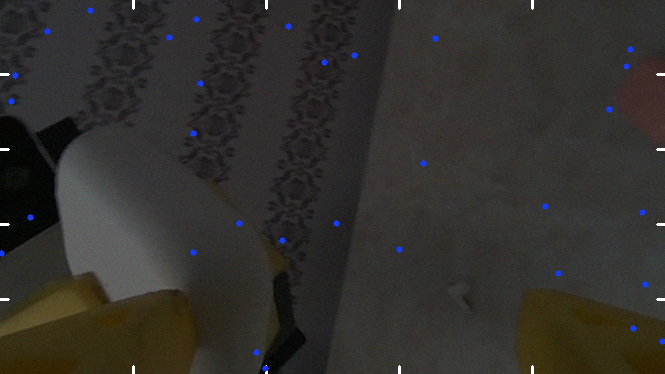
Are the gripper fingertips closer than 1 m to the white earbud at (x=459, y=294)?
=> yes
